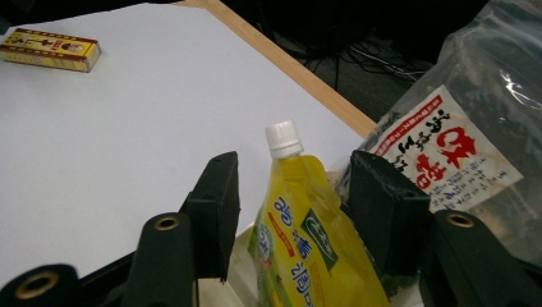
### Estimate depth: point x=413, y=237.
7 centimeters

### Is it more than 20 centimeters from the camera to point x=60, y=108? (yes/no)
yes

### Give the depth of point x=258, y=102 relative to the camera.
47 centimeters

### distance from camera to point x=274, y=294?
22 centimeters

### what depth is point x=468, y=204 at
18 centimeters

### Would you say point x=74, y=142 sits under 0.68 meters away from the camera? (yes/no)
yes

